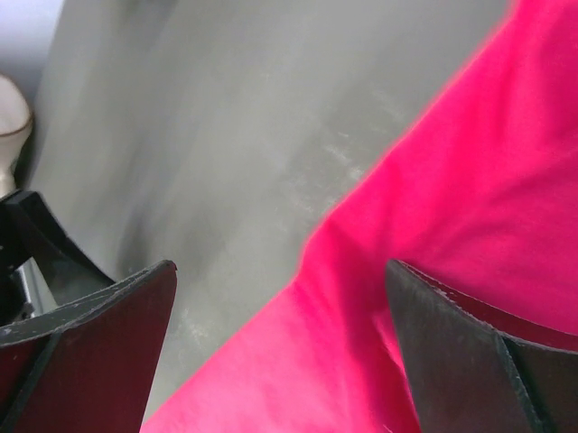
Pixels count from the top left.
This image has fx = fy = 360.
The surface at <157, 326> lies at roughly 0.127 m from the camera.
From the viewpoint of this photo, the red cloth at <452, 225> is 0.130 m away.
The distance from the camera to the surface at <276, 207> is 0.192 m.
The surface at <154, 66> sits 0.270 m from the camera.
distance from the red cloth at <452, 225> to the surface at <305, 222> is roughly 0.071 m
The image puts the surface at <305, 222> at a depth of 0.180 m.
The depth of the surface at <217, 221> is 0.224 m.
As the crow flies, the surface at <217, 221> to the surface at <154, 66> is 0.140 m.
